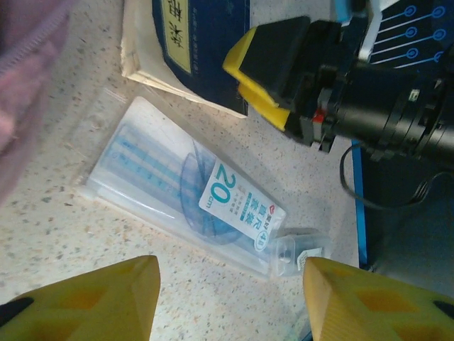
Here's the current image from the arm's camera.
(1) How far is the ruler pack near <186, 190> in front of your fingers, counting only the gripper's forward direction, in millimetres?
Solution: Approximately 129 mm.
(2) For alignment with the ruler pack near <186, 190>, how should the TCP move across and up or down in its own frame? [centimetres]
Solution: It's 3.8 cm left and 4.7 cm down in the gripper's frame.
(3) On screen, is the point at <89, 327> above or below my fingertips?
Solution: In the image, the point at <89, 327> is below the fingertips.
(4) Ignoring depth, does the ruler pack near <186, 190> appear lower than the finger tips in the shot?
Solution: No.
